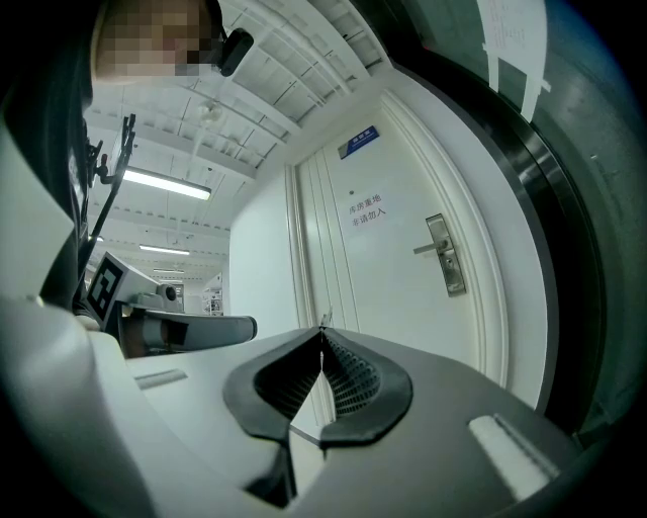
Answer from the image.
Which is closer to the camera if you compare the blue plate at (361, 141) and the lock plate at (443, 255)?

the lock plate

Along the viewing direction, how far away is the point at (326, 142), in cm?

104.5 centimetres

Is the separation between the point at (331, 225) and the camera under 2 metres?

yes

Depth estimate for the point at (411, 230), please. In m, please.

0.613 metres

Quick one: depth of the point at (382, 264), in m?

0.681 metres

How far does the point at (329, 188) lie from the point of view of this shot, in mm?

968 millimetres

